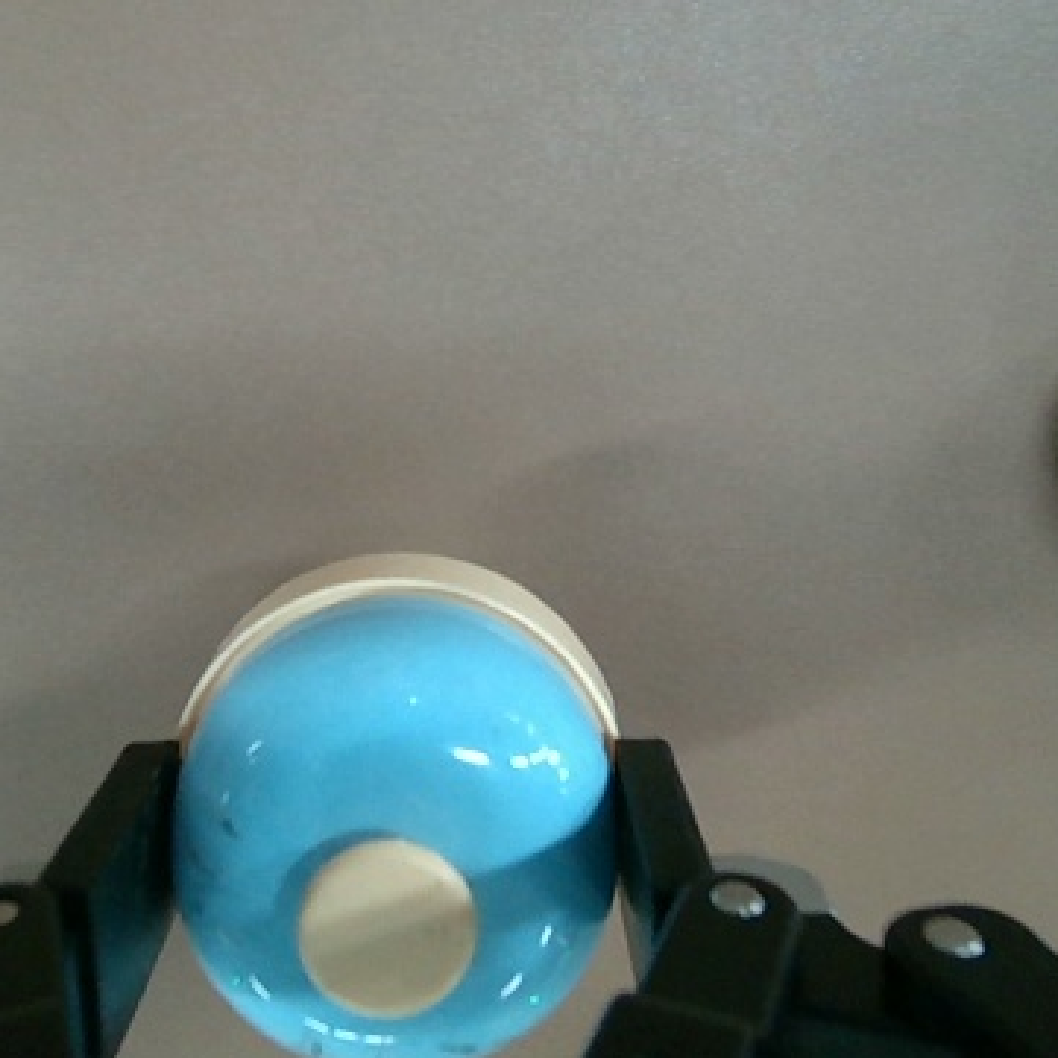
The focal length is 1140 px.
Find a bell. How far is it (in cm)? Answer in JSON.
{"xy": [391, 845], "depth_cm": 11.9}
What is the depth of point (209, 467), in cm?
22.0
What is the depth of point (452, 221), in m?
0.217
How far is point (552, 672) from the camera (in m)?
0.137
